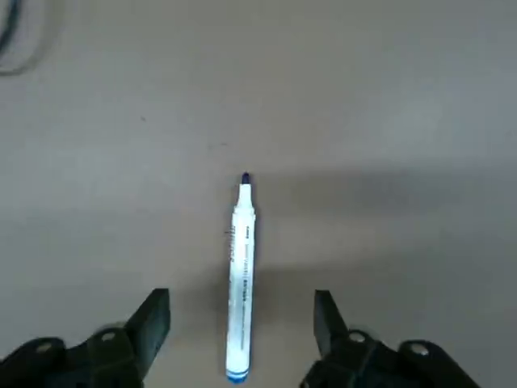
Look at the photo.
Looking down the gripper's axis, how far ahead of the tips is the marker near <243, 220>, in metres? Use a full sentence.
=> Ignoring sideways offset, the marker near <243, 220> is ahead of the fingertips along the approach axis by 0.046 metres.
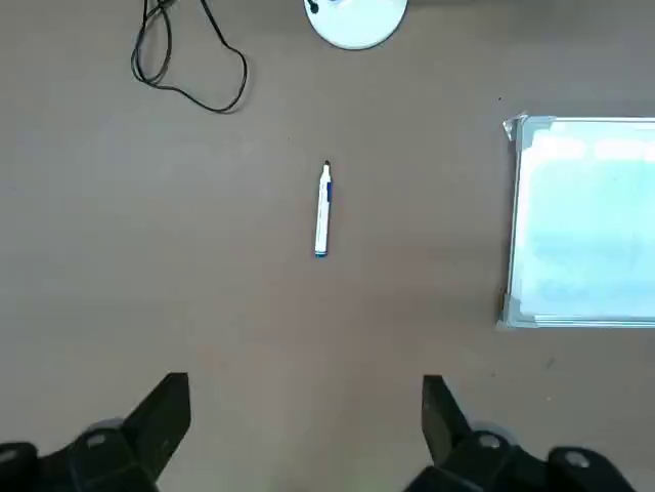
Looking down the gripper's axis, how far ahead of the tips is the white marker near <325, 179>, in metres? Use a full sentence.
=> Ignoring sideways offset, the white marker near <325, 179> is ahead of the fingertips along the approach axis by 0.423 metres.
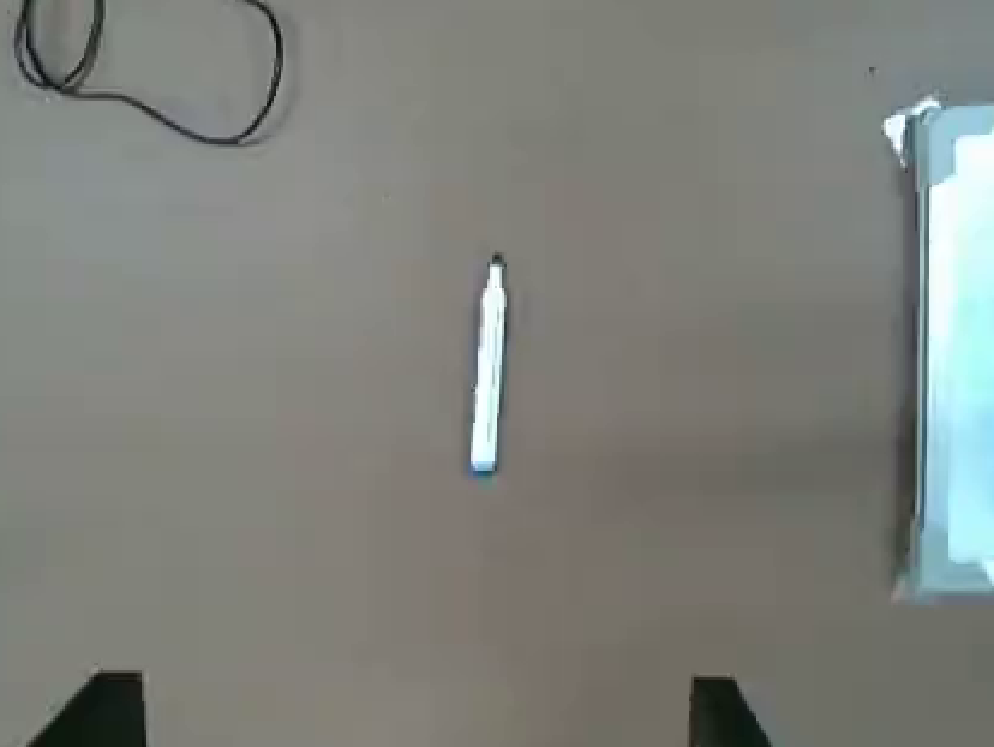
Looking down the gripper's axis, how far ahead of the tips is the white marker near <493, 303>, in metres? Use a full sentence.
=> Ignoring sideways offset, the white marker near <493, 303> is ahead of the fingertips along the approach axis by 0.431 metres.
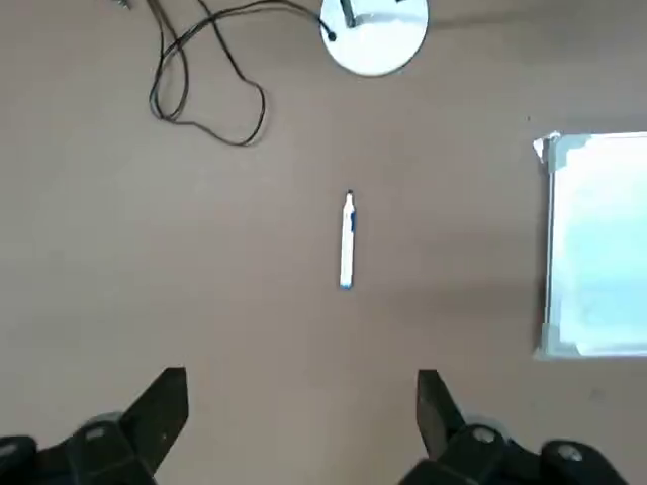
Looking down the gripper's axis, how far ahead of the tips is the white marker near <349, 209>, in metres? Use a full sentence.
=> Ignoring sideways offset, the white marker near <349, 209> is ahead of the fingertips along the approach axis by 0.395 metres.
